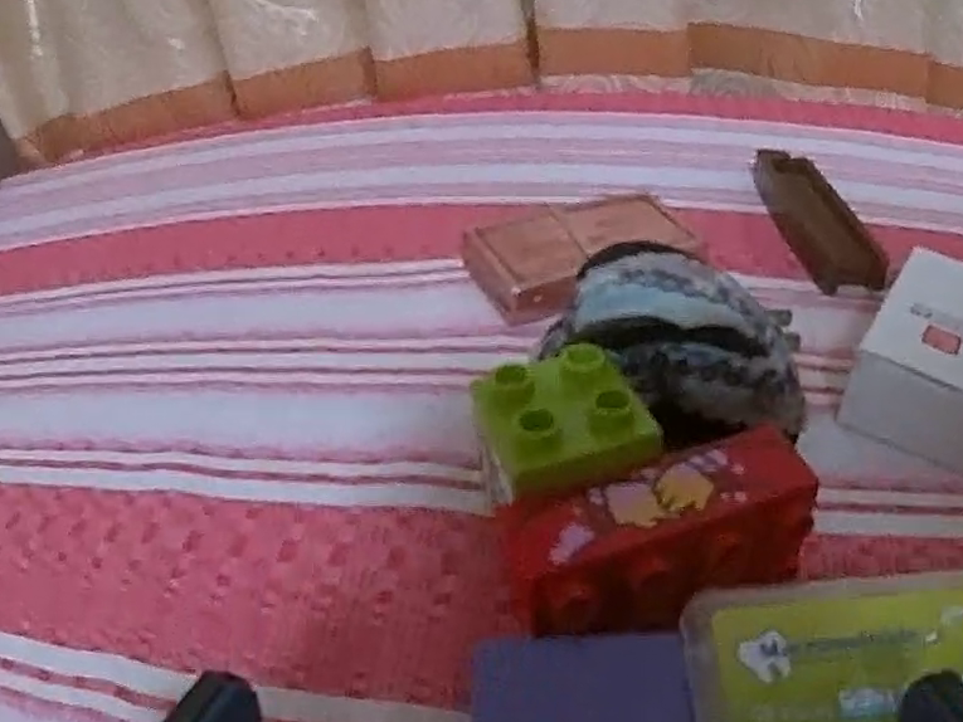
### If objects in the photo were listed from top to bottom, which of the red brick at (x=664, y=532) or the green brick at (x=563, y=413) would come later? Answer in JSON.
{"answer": "the red brick"}

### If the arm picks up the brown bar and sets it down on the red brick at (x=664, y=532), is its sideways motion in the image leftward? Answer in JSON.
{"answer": "yes"}

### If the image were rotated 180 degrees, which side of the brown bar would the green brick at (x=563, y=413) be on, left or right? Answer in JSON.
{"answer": "right"}

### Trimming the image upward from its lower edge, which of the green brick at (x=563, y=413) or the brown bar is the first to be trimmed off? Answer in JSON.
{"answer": "the green brick"}

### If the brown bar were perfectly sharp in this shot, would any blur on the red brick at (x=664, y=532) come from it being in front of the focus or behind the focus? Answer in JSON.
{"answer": "in front of the focus"}

